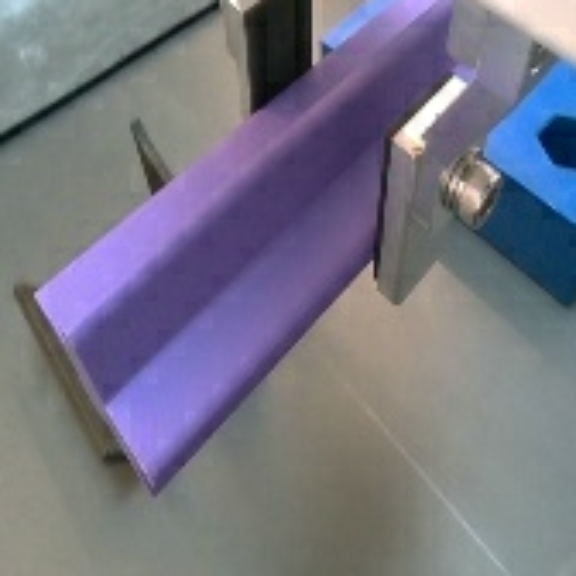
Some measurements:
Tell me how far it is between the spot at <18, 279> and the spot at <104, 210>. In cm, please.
About 7.1 centimetres, straight-line.
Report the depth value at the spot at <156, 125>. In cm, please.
46.3 centimetres from the camera.
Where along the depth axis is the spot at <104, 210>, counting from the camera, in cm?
Approximately 41.7 centimetres.
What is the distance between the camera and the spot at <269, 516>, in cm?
Estimated at 28.9 centimetres.
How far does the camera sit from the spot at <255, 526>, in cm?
The depth is 28.7 centimetres.
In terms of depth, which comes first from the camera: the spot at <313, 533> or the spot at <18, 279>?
That would be the spot at <313, 533>.
